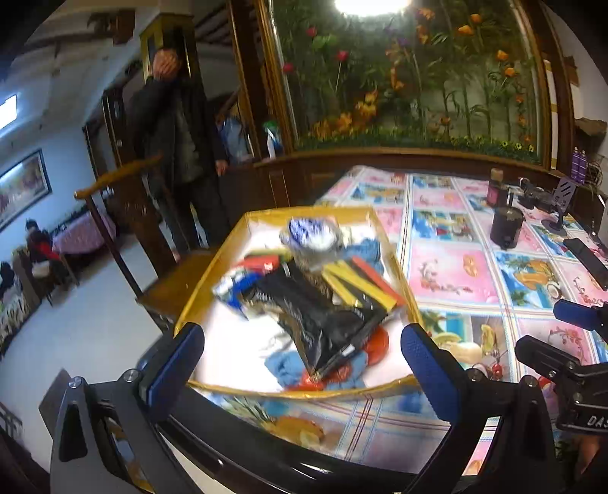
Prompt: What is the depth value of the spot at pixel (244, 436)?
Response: 149 mm or so.

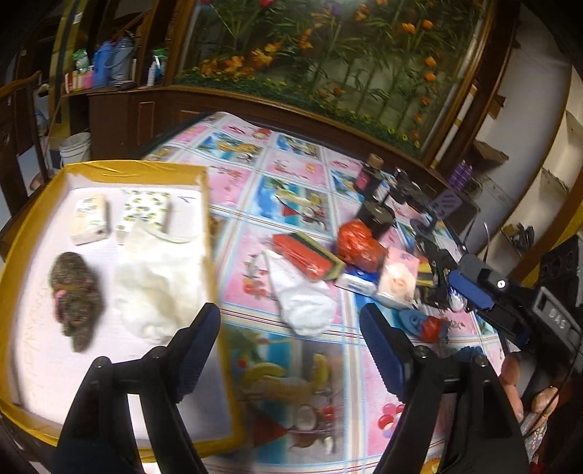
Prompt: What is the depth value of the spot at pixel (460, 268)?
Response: 132 mm or so.

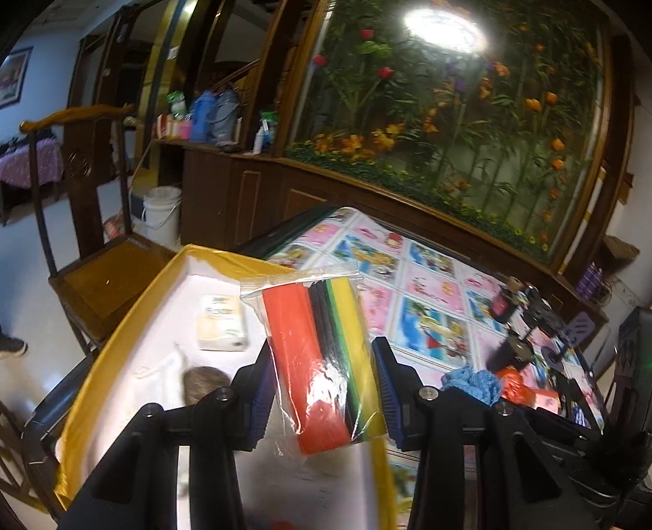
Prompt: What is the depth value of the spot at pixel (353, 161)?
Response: 1342 mm or so.

